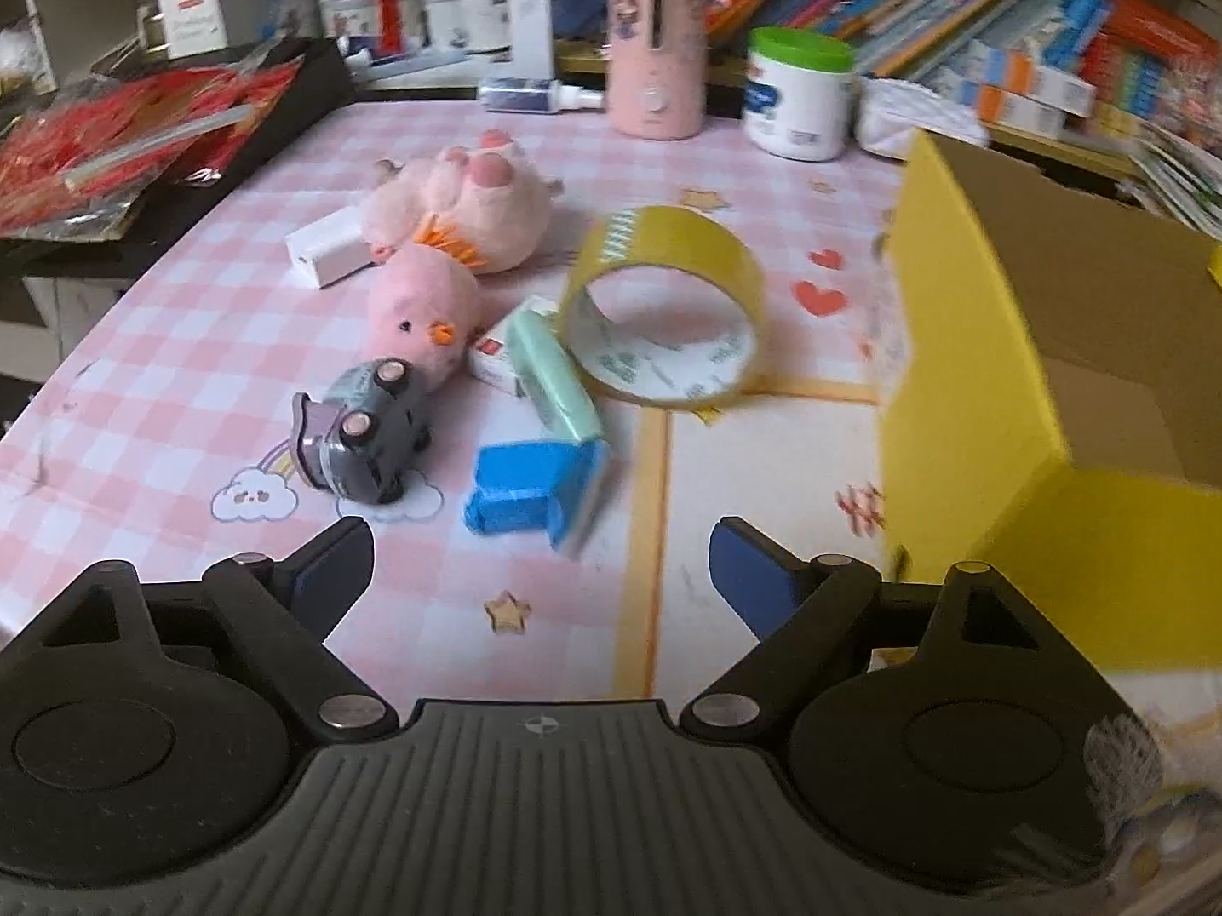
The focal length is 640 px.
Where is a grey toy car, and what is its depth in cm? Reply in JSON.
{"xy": [354, 437], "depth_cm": 23.1}
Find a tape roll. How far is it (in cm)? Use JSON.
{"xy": [624, 364], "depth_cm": 30.5}
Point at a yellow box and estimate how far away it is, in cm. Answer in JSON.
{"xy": [1035, 437], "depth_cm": 12.4}
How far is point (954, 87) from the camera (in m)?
0.513
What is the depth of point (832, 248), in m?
0.392
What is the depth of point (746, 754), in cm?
4.9
